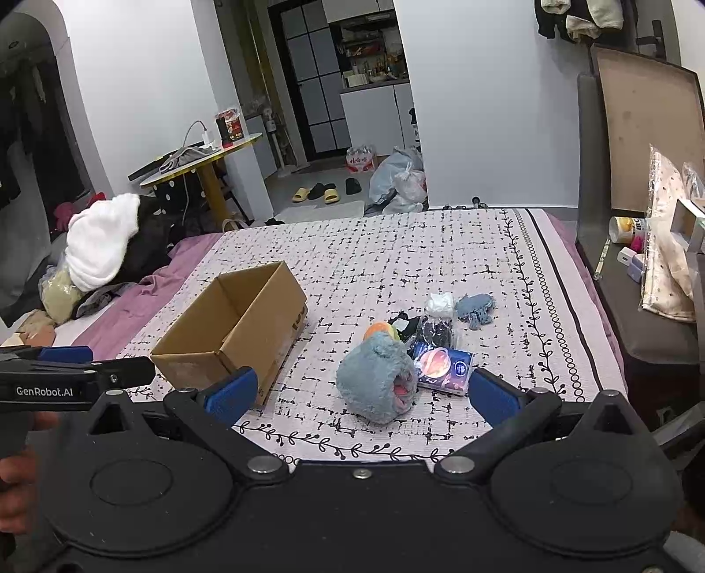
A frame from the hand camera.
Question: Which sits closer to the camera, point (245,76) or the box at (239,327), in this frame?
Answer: box at (239,327)

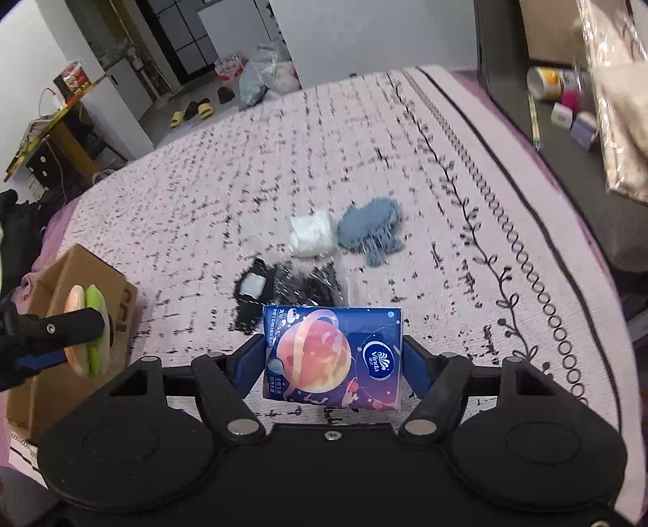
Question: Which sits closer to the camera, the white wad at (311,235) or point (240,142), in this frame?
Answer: white wad at (311,235)

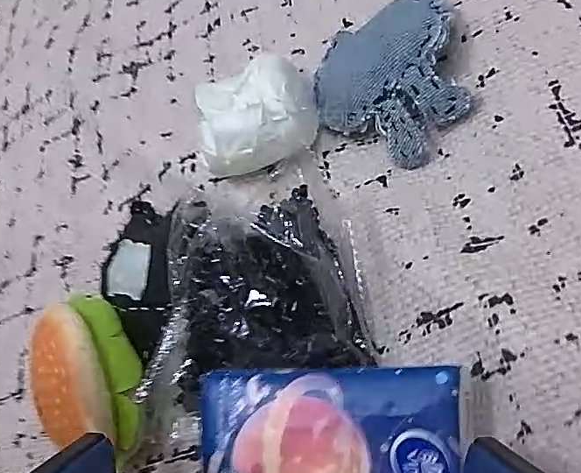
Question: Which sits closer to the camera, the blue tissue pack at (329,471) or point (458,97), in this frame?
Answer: blue tissue pack at (329,471)

